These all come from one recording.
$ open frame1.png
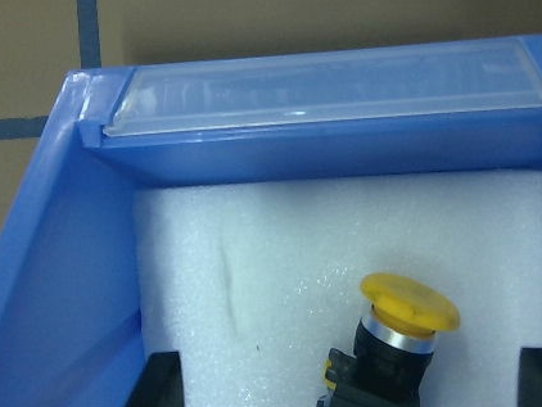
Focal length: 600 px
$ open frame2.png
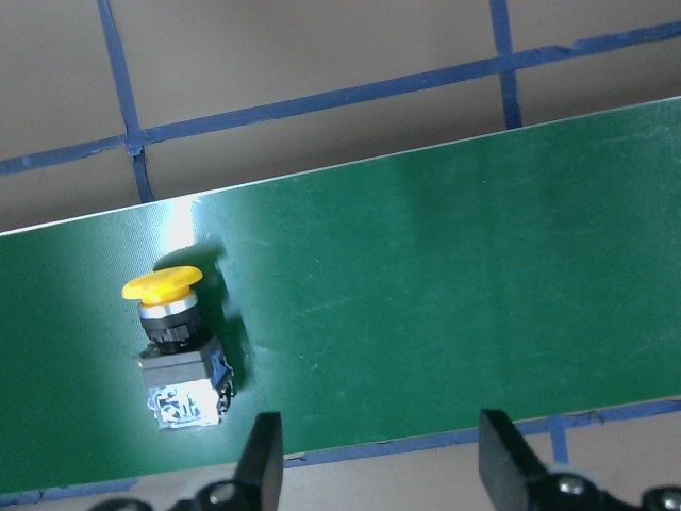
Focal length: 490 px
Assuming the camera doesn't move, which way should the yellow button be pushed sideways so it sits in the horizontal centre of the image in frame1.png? left
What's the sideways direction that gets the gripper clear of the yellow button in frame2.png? right
